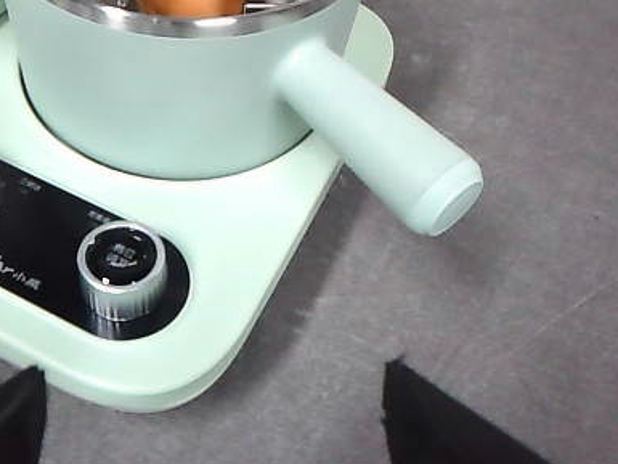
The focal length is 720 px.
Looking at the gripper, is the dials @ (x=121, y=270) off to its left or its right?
left
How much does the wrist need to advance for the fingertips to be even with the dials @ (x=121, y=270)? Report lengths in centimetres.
~13.6 cm
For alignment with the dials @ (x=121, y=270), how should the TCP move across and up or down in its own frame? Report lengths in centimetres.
3.5 cm to the left; 4.3 cm down
